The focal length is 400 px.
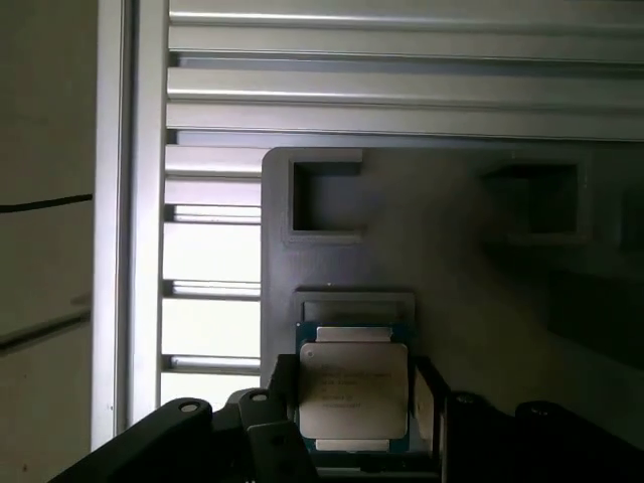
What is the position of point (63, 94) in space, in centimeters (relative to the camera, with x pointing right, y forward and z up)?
(-66.7, 101.2, 39.2)

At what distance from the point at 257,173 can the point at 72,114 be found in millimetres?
1055

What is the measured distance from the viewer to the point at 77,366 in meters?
1.044

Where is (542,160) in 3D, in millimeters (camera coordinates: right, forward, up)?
(90, 162, 35)

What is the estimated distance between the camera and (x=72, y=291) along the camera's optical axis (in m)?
1.035

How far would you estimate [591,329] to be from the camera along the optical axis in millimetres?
171

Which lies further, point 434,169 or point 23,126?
point 23,126

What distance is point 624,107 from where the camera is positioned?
203mm

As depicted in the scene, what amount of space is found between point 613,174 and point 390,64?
0.125 meters

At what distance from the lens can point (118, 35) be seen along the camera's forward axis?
0.671 ft

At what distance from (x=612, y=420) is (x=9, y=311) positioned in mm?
1289

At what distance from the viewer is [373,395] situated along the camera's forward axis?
15.4 cm

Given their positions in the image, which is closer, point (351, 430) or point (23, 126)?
point (351, 430)

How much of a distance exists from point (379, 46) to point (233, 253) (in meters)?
0.131

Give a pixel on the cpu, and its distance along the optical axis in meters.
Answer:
[352,386], 0.154 meters

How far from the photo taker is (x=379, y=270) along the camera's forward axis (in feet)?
0.655

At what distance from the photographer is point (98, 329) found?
0.683 ft

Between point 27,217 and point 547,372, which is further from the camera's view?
point 27,217
